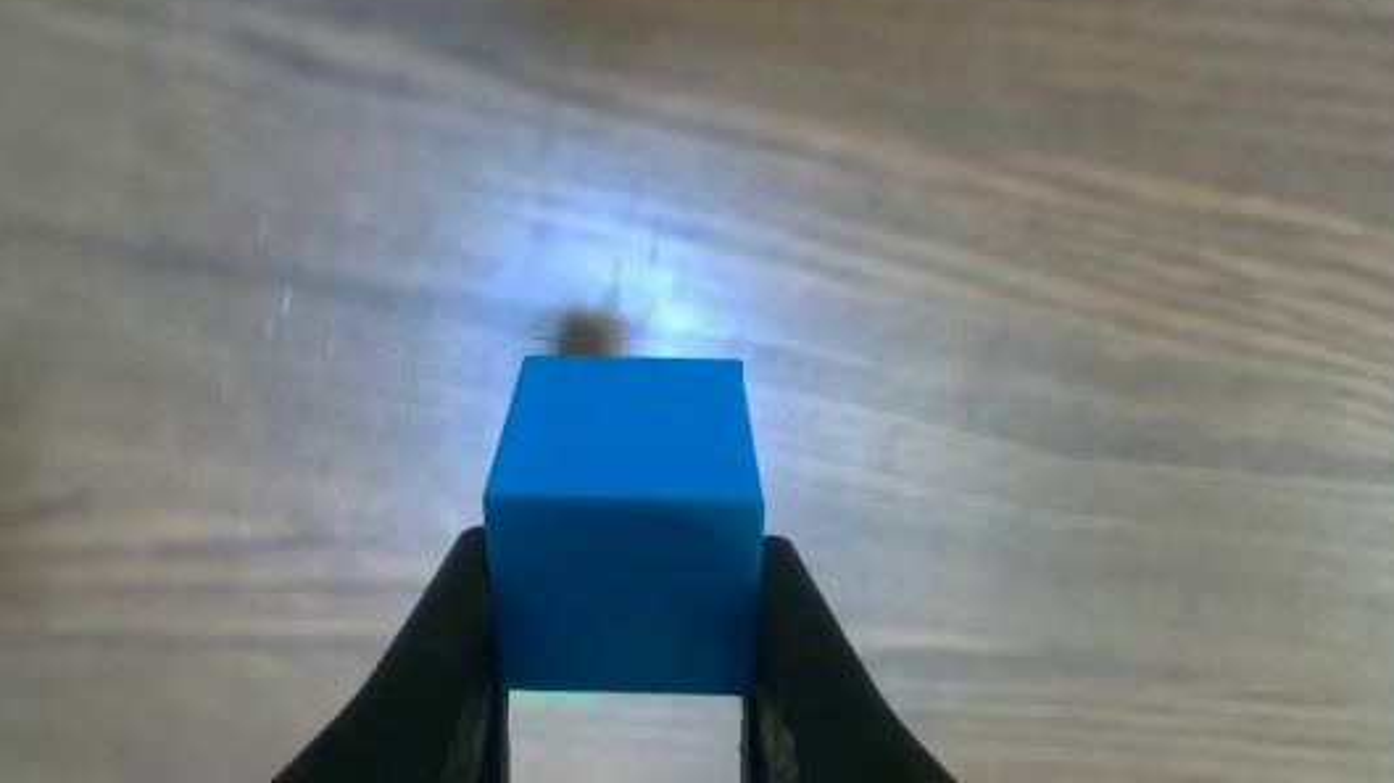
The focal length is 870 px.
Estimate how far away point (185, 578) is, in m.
0.295
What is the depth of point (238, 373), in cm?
27.5
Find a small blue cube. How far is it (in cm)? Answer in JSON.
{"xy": [620, 496], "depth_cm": 7.8}
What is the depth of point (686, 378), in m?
0.094
